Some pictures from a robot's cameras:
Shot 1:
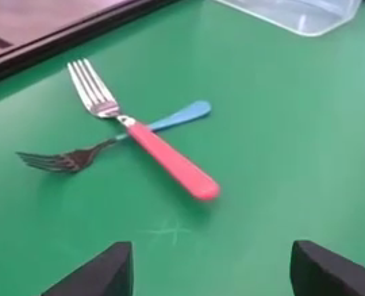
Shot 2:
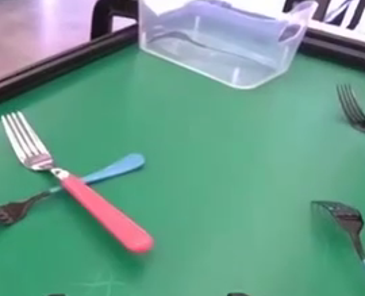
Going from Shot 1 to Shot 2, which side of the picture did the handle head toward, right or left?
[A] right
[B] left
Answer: [B]
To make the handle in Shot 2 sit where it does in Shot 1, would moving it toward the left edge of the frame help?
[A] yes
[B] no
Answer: [B]
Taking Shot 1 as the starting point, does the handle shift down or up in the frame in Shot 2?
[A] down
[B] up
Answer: [A]
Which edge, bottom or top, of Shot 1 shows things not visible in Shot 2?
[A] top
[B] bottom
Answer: [B]
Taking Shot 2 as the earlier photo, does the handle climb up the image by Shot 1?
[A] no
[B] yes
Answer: [B]
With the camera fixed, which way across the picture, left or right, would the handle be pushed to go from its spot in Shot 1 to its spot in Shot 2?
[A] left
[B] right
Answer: [A]
